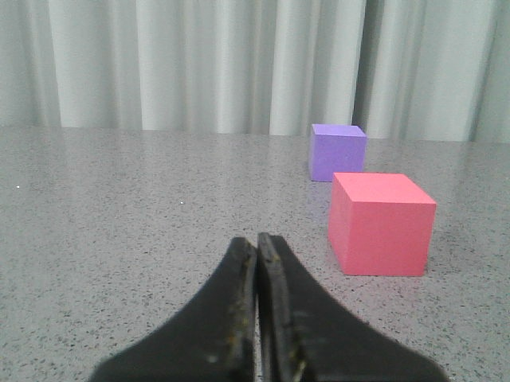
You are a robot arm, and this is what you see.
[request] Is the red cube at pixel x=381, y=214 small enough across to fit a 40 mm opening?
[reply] No.
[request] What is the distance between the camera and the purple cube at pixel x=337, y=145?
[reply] 462 mm.
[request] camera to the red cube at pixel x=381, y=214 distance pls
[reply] 273 mm.
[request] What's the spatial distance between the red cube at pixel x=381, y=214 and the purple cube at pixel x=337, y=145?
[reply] 200 mm.
